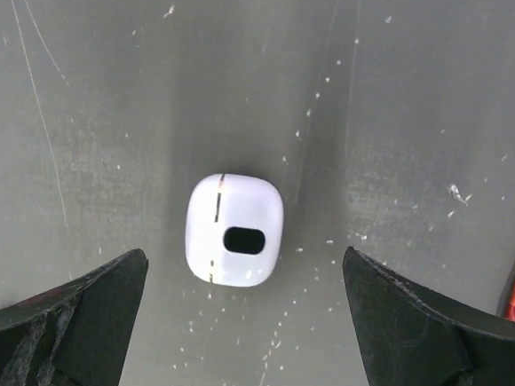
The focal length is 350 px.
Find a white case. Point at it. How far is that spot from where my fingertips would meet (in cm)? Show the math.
Where the fingertips would meet: at (244, 257), depth ≈ 14.9 cm
White case: at (233, 229), depth ≈ 15.6 cm
Forward = object depth − fingertip depth = 15.6 − 14.9 = 0.7 cm
Right of the fingertips ≈ -0.5 cm
Down from the fingertips ≈ -1.2 cm
Straight-line distance = √(forward² + right² + down²) = √(0.7² + (-0.5)² + (-1.2)²) = 1.5 cm
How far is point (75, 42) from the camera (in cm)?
16.3
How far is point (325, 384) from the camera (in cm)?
19.9
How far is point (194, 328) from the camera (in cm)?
19.6
